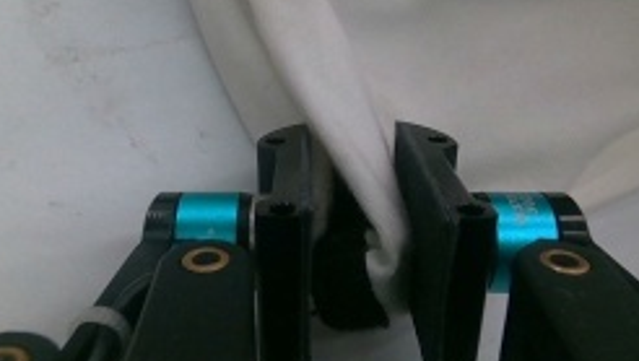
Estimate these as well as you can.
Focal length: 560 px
[request] Work out how far the cloth seen at (323, 102) is from the camera's viewpoint.
[reply] 10.7 centimeters
[request] please estimate depth for the spot at pixel (336, 131)
[reply] 10.3 centimeters
[request] What depth would a depth sensor at the camera report for the spot at pixel (284, 154)?
[reply] 9.1 centimeters
[request] How far is the cloth seen at (323, 102) located from the spot at pixel (336, 131)?
[reply] 0.8 centimeters
[request] Give the depth of the spot at pixel (390, 253) relative to the camera.
[reply] 9.0 centimeters
[request] Find the depth of the spot at pixel (214, 37).
[reply] 12.5 centimeters
